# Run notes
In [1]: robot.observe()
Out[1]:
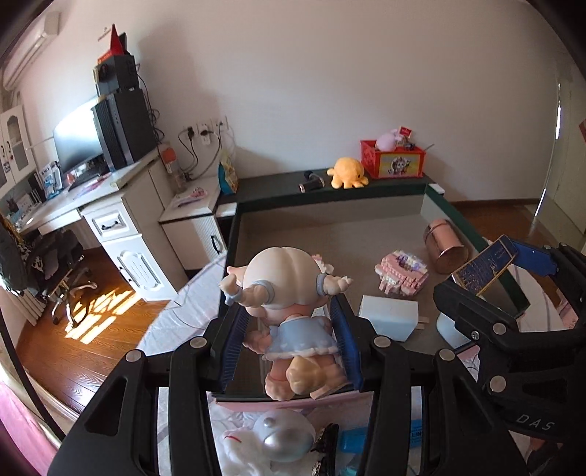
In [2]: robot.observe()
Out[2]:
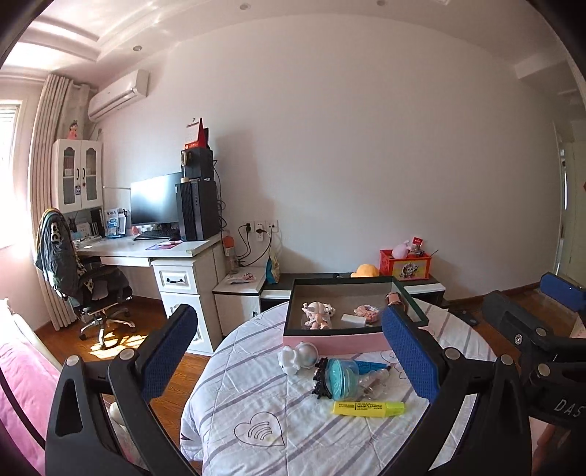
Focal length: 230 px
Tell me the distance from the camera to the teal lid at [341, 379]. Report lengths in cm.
26.7 centimeters
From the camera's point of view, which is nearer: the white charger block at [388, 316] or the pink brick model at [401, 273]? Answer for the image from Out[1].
the white charger block
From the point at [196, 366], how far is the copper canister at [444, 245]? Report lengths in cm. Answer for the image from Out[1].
25.8 centimeters
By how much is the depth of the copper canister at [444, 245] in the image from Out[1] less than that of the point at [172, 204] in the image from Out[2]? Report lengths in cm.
126.4 centimeters
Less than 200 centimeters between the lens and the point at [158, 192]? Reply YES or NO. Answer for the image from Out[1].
YES
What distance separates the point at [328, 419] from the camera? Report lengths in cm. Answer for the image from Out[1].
13.4 centimeters
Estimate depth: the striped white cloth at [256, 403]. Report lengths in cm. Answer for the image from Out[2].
26.9 centimeters
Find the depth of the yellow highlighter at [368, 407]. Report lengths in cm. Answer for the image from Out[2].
23.4 centimeters
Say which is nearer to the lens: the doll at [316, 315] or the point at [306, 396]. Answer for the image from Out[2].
the point at [306, 396]
